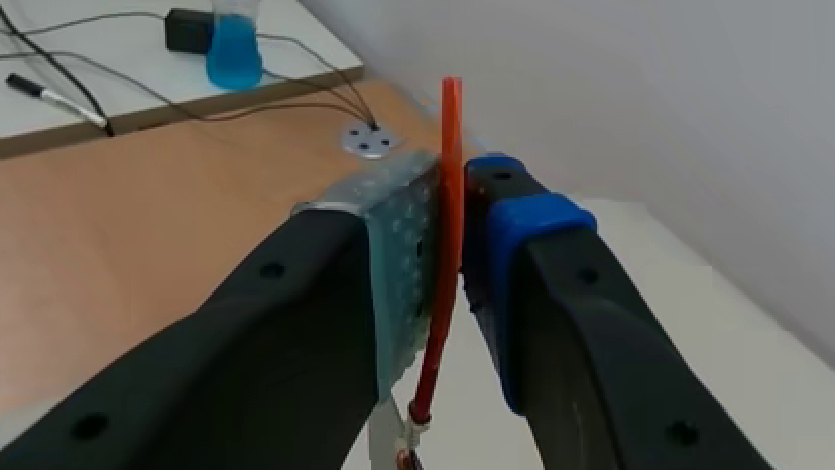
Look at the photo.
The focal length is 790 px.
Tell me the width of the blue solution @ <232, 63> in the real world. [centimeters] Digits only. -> 6.0
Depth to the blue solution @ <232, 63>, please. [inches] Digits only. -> 38.5
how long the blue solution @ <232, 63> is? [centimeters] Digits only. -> 9.3
